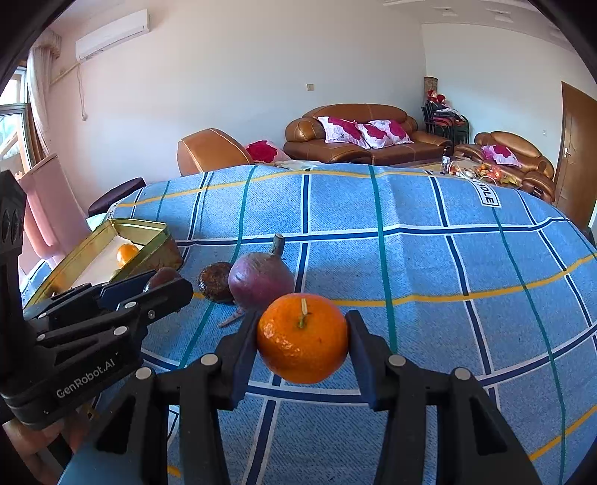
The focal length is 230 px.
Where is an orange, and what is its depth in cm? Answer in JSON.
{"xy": [302, 338], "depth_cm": 9.1}
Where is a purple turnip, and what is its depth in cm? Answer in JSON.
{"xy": [261, 278], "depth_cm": 16.8}
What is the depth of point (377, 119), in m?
2.415
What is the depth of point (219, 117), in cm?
194.9
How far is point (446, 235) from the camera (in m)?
0.205
